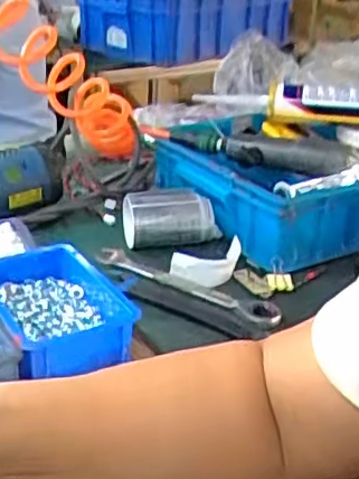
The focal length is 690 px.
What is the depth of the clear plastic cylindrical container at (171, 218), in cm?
76.2
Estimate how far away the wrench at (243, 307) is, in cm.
67.0
